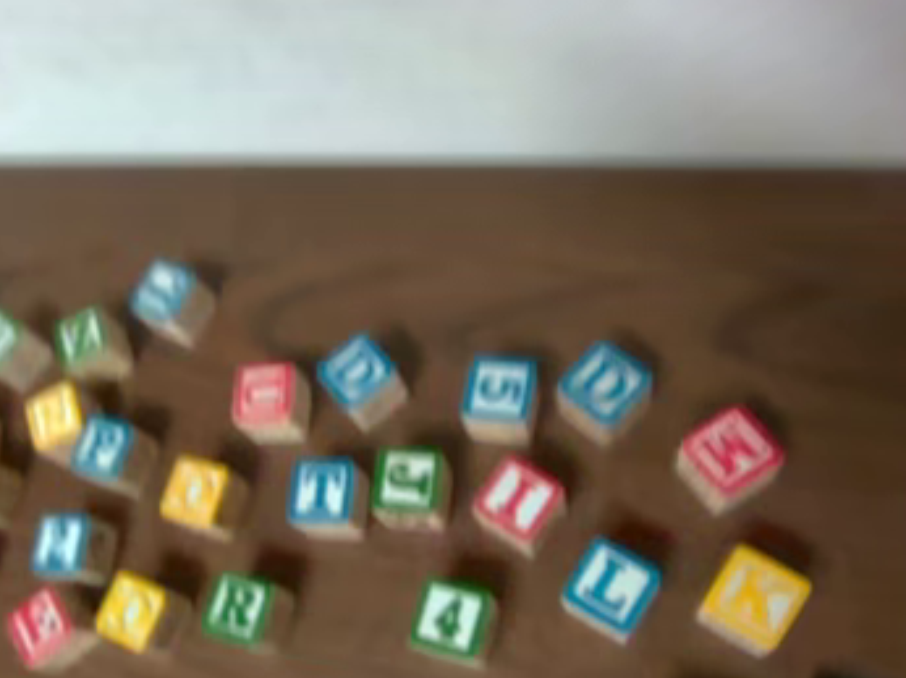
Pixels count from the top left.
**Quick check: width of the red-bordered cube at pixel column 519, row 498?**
about 3.4 centimetres

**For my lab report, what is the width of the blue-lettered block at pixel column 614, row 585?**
about 3.1 centimetres

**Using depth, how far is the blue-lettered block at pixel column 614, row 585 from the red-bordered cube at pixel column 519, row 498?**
about 5.3 centimetres

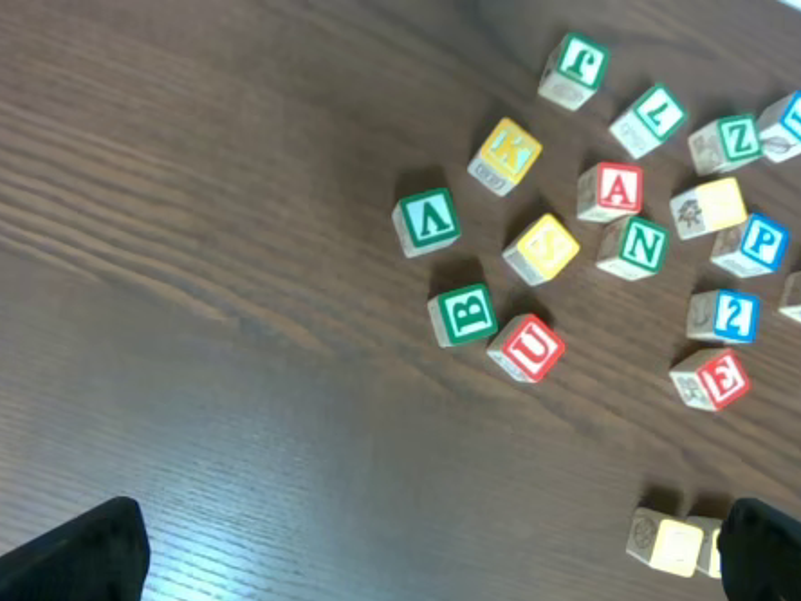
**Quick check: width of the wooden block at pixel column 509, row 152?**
about 3.0 centimetres

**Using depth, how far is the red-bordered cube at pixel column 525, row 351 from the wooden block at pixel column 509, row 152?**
about 11.9 centimetres

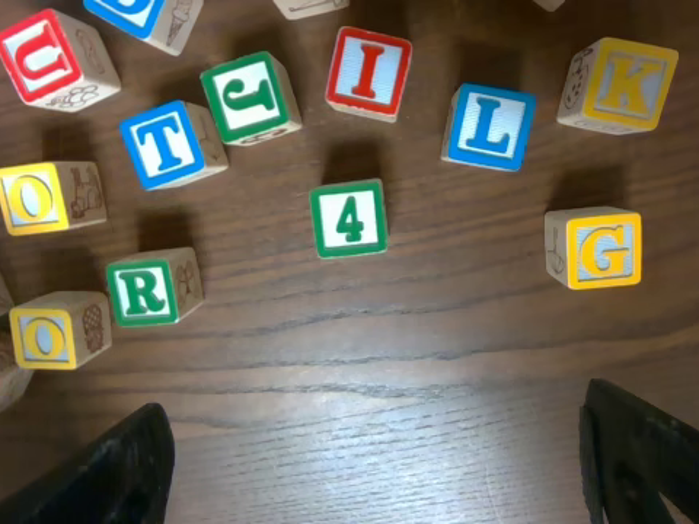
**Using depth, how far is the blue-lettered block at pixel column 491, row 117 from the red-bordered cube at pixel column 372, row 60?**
about 5.2 centimetres

